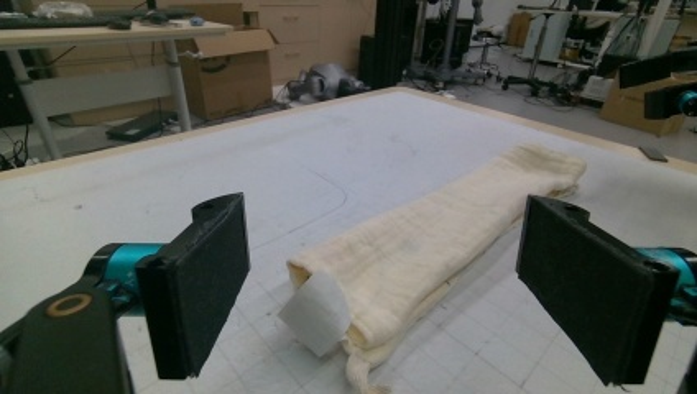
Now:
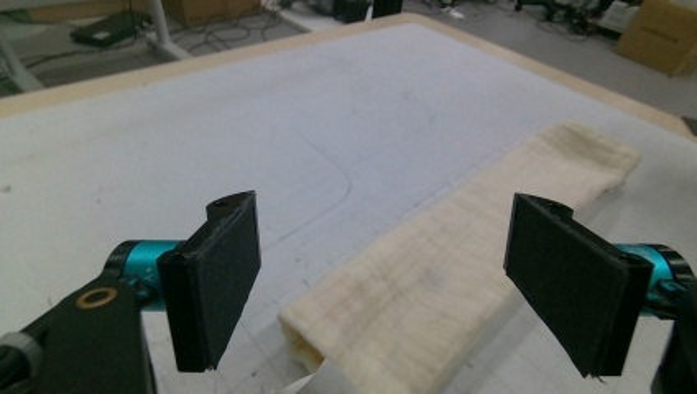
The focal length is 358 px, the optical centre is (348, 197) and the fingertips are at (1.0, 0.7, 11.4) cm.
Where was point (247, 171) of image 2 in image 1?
[263, 191]
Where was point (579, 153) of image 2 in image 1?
[536, 166]
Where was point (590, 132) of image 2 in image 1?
[543, 149]
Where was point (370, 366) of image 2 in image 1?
[361, 300]
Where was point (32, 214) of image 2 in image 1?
[97, 221]
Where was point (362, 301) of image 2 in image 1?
[352, 257]
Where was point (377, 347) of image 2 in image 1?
[365, 289]
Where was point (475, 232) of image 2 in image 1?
[445, 216]
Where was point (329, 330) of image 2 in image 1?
[325, 267]
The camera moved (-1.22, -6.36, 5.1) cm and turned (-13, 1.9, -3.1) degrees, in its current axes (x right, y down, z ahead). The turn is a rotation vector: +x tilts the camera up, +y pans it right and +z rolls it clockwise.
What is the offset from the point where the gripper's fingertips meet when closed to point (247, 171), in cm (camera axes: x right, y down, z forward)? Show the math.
In image 1: (263, 191)
Lens distortion: small
With the camera's turn undone = (263, 191) rotated by (13, -1.9, 3.1) degrees = (250, 102)
Disparity in y = 102 - 171 = -69 px
Pixels from centre = 102 - 197 = -95 px
Depth = (focal length * move down - pixels from centre * move ahead) / disparity = (358 * (-6.36) - (-95) * 5.1) / (-69) = (-2276.88 - (-484.5)) / (-69) = -1792.38 / (-69) = 26.0 cm
Right of the camera = (x - centre x) * depth / focal length = (247 - 348) * 26.0 / 358 = -7.3 cm
Down from the camera = (y - centre y) * depth / focal length = (171 - 197) * 26.0 / 358 = -1.9 cm
Offset = (right, down, depth) - fingertips = (-7.3, -1.9, 26.0) - (1.0, 0.7, 11.4) = (-8.3, -2.6, 14.6) cm
Between the fingers? no
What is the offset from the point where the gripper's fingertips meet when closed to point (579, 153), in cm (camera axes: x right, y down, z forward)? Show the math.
In image 1: (536, 166)
Lens distortion: small
With the camera's turn undone = (536, 166) rotated by (13, -1.9, 3.1) degrees = (532, 93)
Disparity in y = 93 - 153 = -60 px
Pixels from centre = 93 - 197 = -104 px
Depth = (focal length * move down - pixels from centre * move ahead) / disparity = (358 * (-6.36) - (-104) * 5.1) / (-60) = (-2276.88 - (-530.4)) / (-60) = -1746.48 / (-60) = 29.1 cm
Right of the camera: about 18.9 cm
Down from the camera: about -3.6 cm
Offset = (right, down, depth) - fingertips = (18.9, -3.6, 29.1) - (1.0, 0.7, 11.4) = (17.9, -4.3, 17.7) cm
Between the fingers? no
